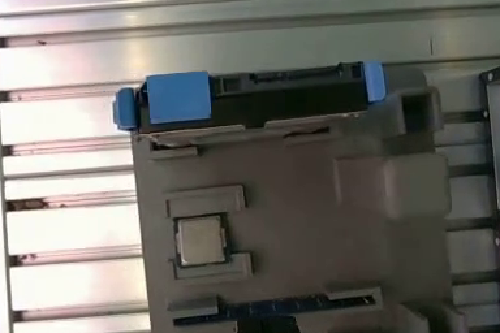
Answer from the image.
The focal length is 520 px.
Ignore everything else; how wide is the small silver chip at (199, 237)?
1.3 inches

